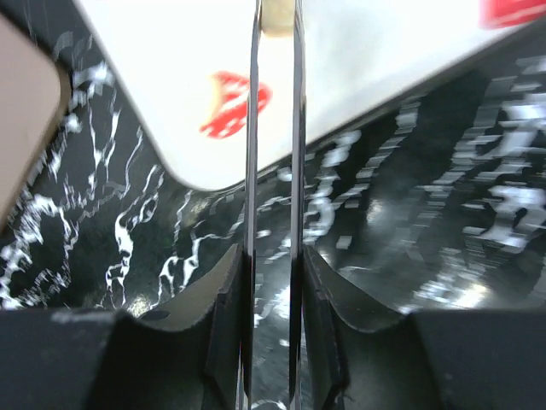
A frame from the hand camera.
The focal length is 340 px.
The depth of the cream strawberry lid at (x=384, y=61) is 21 centimetres.
Looking through the camera, the spot at (x=158, y=316) is about 7 centimetres away.
The spot at (x=438, y=299) lies at roughly 23 centimetres from the camera.
Relative to the camera, the spot at (x=287, y=316) sits at a depth of 26 centimetres.
From the look of it, the spot at (x=208, y=43) is 23 centimetres from the camera.
